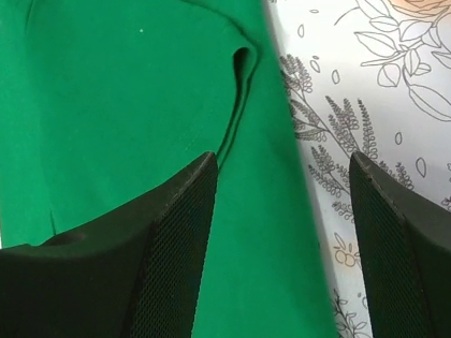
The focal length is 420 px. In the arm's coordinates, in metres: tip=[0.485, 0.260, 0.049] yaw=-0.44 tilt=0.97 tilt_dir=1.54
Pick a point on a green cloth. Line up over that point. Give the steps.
Green cloth: at (127, 57)
Where the gripper would land: (317, 153)
Error right in the picture ≈ -0.097 m
Error up in the picture ≈ 0.043 m
Picture right, in the arm's axes = (cos(yaw), sin(yaw)) = (cos(-0.44), sin(-0.44)) = (0.905, -0.426)
Picture up, in the arm's axes = (-sin(yaw), cos(yaw)) = (0.426, 0.905)
Move = error right · picture right + error up · picture up = -0.097 · (0.905, -0.426) + 0.043 · (0.426, 0.905) = (-0.069, 0.080) m
New position = tip + move = (0.485, 0.260) + (-0.069, 0.080) = (0.416, 0.340) m
Distance to move = √((-0.069)² + 0.080²) = 0.106 m
Lined up before the move (within 0.02 m)? 0.106 ≥ 0.02, so no
